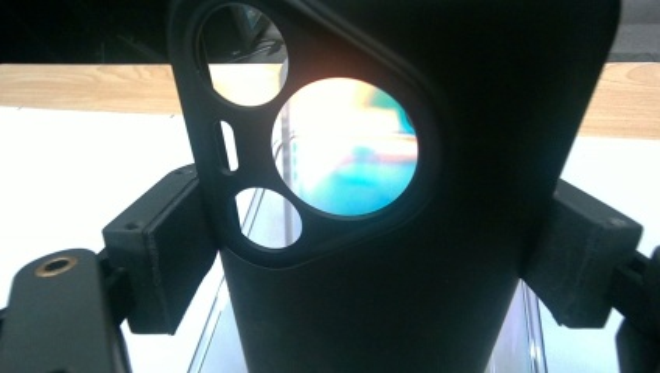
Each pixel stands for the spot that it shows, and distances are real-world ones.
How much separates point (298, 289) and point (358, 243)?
0.069ft

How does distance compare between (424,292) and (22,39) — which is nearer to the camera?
(424,292)

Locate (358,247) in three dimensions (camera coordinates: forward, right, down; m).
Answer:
(0.079, 0.007, 0.014)

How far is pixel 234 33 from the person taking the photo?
1.479 metres

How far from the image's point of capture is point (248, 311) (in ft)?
0.307

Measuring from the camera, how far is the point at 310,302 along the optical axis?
87 millimetres

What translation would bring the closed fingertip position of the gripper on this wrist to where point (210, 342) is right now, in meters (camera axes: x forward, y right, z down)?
(0.067, -0.072, 0.077)

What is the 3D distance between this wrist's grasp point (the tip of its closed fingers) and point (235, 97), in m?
0.271

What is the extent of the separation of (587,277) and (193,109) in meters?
0.089

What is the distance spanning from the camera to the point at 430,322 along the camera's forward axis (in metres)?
0.087

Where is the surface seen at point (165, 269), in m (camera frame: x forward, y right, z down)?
(0.070, -0.034, 0.017)

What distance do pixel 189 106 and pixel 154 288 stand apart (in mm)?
39

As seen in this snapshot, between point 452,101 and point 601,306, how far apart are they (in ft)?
0.173

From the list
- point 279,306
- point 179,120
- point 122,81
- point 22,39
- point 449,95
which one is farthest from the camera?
point 22,39

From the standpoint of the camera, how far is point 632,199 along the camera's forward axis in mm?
181

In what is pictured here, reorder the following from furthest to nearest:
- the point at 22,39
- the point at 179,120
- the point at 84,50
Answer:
the point at 84,50 > the point at 22,39 > the point at 179,120

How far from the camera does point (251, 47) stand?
61.99 inches

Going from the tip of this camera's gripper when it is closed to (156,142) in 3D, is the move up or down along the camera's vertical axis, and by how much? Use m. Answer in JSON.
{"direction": "up", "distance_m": 0.044}

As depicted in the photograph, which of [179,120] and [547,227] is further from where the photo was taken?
[179,120]

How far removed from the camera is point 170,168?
0.265 meters

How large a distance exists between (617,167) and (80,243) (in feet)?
1.154

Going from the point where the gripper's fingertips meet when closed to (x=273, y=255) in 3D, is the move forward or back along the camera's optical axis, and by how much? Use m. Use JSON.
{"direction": "back", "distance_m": 0.028}

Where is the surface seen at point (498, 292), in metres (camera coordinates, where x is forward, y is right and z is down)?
(0.084, 0.042, 0.027)

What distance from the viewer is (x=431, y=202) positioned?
7.3 centimetres

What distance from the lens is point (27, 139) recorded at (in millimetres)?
328

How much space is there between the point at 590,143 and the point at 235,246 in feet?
0.755

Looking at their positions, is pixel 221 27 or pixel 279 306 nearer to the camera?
pixel 279 306
